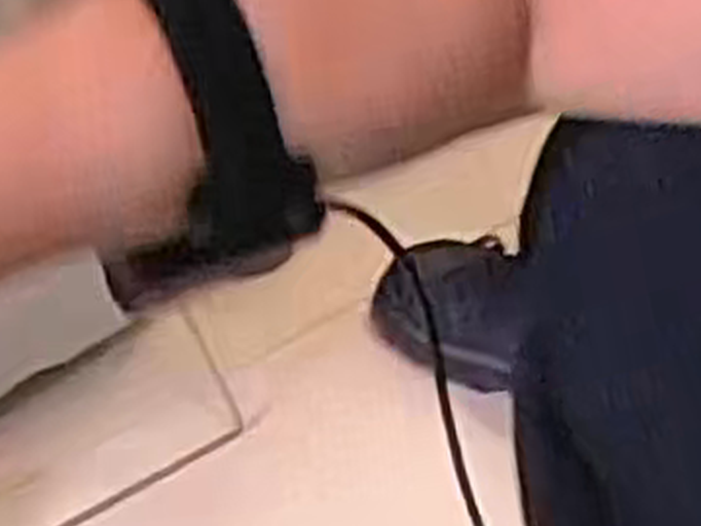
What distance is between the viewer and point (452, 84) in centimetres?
38.0

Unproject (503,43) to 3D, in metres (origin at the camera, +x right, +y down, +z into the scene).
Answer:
(0.043, -0.062, 0.373)

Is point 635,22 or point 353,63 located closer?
point 635,22

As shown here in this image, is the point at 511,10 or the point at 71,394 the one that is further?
the point at 71,394

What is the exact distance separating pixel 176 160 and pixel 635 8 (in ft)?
0.415

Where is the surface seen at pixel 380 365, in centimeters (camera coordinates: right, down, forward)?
(2.2, 7.2, 93.6)

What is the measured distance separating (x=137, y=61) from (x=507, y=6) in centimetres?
10.1

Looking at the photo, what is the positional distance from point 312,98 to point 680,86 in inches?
4.03

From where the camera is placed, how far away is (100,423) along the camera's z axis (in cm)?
89.6

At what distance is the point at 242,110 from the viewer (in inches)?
14.50

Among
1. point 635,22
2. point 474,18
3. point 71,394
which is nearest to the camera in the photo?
point 635,22

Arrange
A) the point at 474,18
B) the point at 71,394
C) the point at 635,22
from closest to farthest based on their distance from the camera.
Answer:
the point at 635,22
the point at 474,18
the point at 71,394

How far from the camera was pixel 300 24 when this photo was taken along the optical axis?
355 mm

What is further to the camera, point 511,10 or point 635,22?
point 511,10

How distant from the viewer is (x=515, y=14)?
0.365 m

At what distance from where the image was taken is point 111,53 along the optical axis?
34.5cm

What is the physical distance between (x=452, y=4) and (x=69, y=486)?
594mm

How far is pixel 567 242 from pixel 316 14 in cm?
12.6

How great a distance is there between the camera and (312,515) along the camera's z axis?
862 millimetres

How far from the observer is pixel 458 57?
372 millimetres

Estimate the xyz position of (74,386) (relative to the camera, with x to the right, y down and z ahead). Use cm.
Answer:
(-18.5, 8.3, 90.7)

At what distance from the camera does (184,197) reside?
0.365 m
